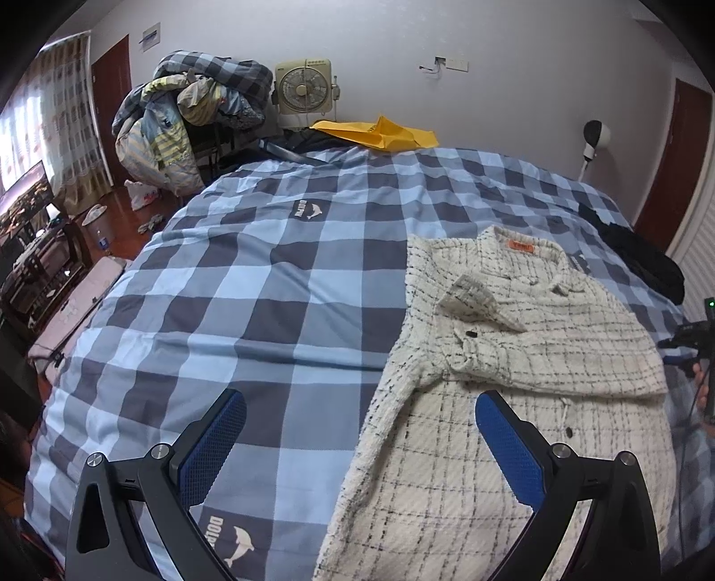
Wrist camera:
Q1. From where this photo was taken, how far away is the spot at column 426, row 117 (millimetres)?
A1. From where the picture was taken, the spot at column 426, row 117 is about 1581 millimetres away.

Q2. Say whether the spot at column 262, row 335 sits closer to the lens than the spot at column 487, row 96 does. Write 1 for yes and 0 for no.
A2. 1

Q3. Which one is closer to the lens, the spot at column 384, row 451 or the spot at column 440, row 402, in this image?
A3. The spot at column 384, row 451 and the spot at column 440, row 402 differ in depth, and the closer of them is the spot at column 384, row 451.

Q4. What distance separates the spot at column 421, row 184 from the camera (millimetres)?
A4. Seen from the camera, the spot at column 421, row 184 lies at a depth of 616 millimetres.

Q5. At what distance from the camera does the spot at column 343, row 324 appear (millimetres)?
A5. From the viewpoint of this photo, the spot at column 343, row 324 is 344 millimetres away.

